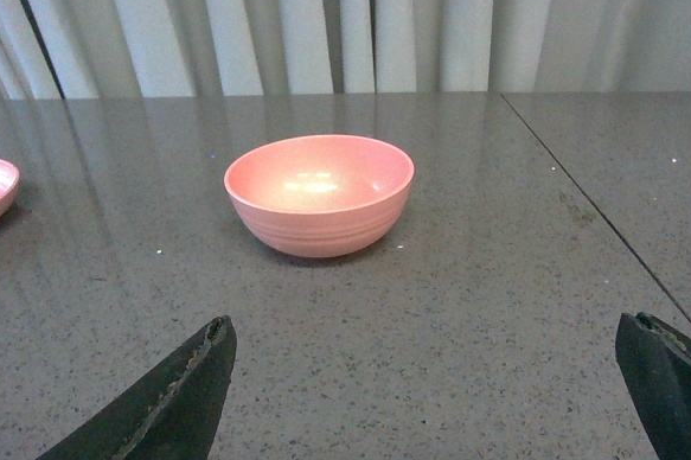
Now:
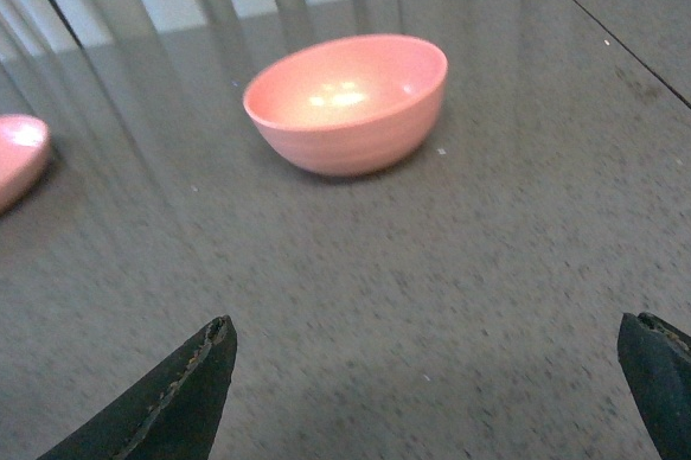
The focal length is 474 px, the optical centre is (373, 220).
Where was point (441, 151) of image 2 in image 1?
[400, 246]
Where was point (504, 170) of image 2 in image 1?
[455, 270]
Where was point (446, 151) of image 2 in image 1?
[404, 246]
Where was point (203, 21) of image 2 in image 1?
[189, 93]
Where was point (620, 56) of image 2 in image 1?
[563, 181]
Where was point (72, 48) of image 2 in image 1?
[54, 97]
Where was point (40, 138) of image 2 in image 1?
[7, 180]
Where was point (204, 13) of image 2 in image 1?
[192, 86]
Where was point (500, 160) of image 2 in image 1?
[452, 261]
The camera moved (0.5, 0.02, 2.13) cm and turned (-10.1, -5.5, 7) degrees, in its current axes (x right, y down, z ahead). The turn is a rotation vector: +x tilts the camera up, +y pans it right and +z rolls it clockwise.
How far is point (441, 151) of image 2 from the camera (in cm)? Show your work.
Same point in image 1: (400, 246)
Lens distortion: small
With the camera's turn undone = (400, 246) rotated by (10.1, 5.5, -7) degrees = (444, 156)
Disparity in y = 156 - 151 = 5 px, too small to triangulate
Depth by eye ≈ 32.6 cm
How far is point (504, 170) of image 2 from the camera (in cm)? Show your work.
Same point in image 1: (455, 270)
Lens distortion: small
With the camera's turn undone = (455, 270) rotated by (10.1, 5.5, -7) degrees = (503, 173)
Disparity in y = 173 - 170 = 3 px, too small to triangulate
Depth by eye ≈ 29.7 cm
